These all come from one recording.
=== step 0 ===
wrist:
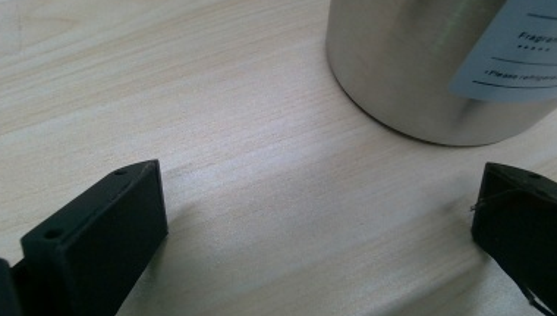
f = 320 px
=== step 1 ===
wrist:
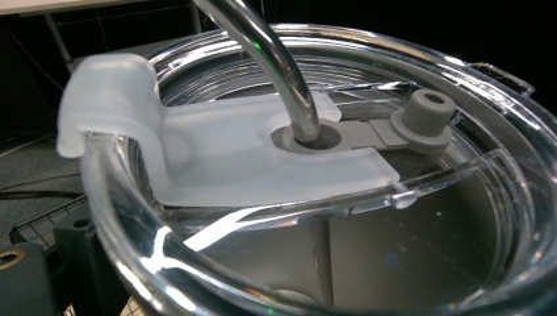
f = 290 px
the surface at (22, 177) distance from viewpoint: 1.345 m
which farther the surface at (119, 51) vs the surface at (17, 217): the surface at (119, 51)
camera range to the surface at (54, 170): 1.392 m
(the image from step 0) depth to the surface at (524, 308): 0.082 m
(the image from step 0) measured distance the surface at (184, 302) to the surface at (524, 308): 0.091 m
